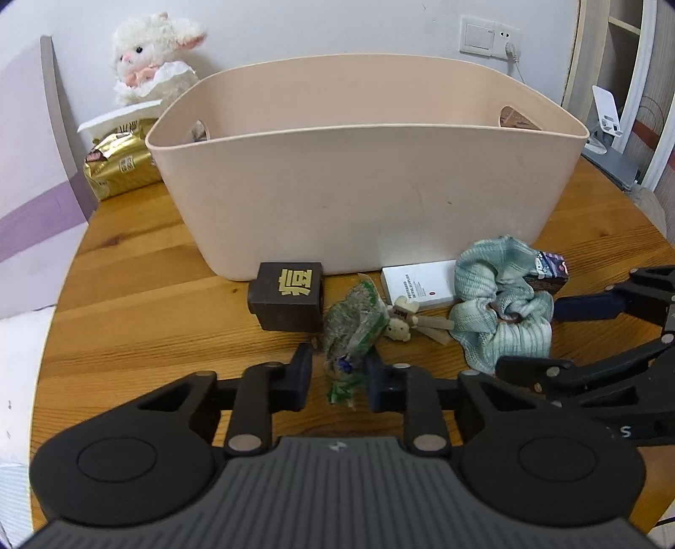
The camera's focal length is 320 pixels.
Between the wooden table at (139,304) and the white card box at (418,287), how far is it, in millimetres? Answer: 210 mm
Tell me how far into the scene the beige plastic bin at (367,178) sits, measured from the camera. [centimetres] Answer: 14.8 cm
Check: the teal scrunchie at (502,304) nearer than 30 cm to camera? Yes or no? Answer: yes
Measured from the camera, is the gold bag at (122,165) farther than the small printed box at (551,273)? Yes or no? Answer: yes
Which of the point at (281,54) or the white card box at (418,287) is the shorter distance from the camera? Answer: the white card box at (418,287)
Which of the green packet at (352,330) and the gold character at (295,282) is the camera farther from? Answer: the gold character
